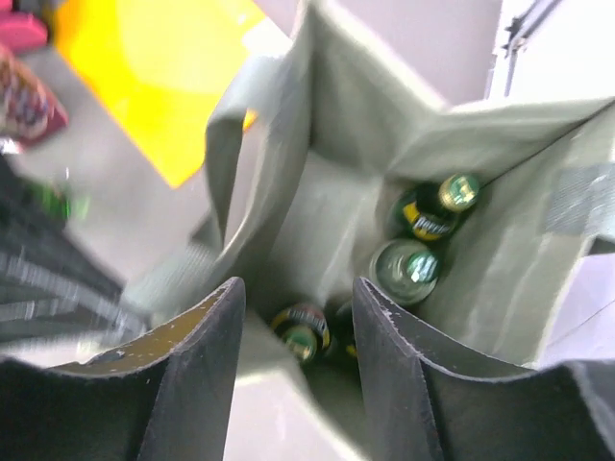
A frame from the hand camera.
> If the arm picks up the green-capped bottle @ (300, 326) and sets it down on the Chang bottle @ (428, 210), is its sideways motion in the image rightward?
yes
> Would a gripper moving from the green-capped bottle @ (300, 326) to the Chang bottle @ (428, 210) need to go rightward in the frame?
yes
